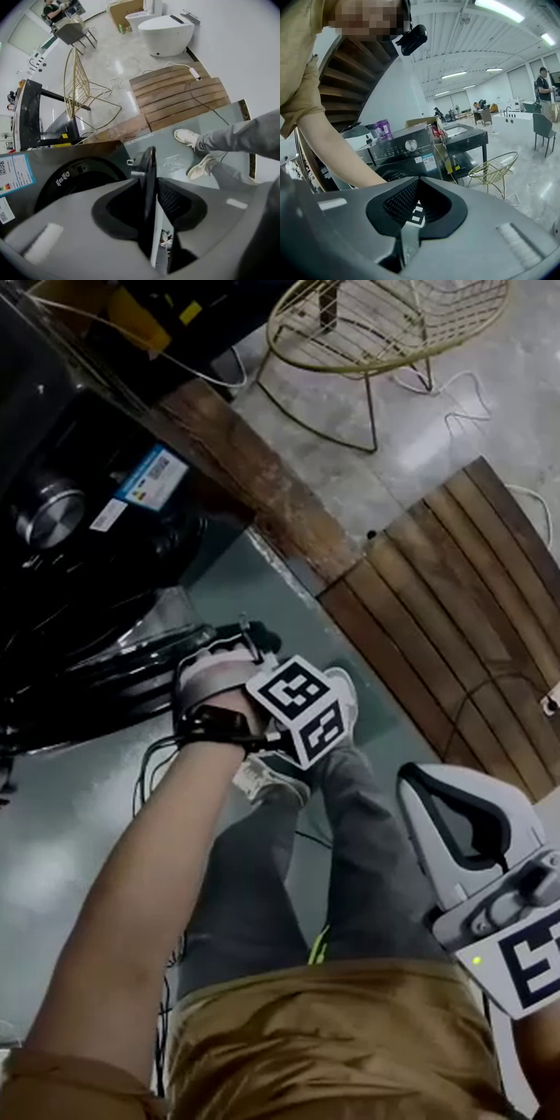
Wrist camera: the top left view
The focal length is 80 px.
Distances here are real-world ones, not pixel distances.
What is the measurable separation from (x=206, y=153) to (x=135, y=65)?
1.330m

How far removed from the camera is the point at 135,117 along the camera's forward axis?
631mm

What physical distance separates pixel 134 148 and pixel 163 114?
0.382 metres

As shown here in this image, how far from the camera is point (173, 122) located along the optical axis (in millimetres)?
677

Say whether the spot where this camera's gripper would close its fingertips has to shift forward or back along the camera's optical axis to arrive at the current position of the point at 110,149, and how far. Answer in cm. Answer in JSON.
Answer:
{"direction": "forward", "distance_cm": 33.8}

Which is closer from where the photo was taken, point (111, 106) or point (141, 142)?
point (141, 142)

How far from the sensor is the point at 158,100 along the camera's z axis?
0.687 metres

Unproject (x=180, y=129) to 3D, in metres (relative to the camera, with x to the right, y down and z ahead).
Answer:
(0.299, -0.079, 0.569)

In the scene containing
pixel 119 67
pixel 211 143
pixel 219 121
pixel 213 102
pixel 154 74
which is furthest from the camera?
pixel 119 67

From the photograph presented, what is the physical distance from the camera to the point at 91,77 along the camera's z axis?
39.41 inches

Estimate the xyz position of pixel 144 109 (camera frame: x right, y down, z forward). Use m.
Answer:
(0.035, -0.273, 0.711)

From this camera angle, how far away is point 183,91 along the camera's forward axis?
0.643 metres

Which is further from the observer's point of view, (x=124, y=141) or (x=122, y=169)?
(x=124, y=141)

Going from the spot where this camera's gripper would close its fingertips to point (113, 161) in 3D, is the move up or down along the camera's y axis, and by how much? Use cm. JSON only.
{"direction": "down", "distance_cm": 6.4}

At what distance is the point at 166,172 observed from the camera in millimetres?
617

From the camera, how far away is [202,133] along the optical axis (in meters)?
0.550

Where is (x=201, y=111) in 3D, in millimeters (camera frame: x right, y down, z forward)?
(570, -262, 626)

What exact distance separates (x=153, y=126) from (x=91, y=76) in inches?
50.42

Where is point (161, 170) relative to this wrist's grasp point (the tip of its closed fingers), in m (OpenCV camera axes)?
(0.151, 0.193, 0.512)

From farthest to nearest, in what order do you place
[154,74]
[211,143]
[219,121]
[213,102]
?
1. [154,74]
2. [213,102]
3. [219,121]
4. [211,143]

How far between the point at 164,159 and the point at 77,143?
801 mm

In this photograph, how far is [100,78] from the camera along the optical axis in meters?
0.974

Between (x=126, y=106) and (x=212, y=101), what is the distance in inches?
36.95

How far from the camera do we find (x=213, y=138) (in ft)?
1.159

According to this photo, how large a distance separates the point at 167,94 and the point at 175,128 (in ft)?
1.138

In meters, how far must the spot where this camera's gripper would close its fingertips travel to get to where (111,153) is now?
0.372

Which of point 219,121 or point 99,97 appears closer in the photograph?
point 219,121
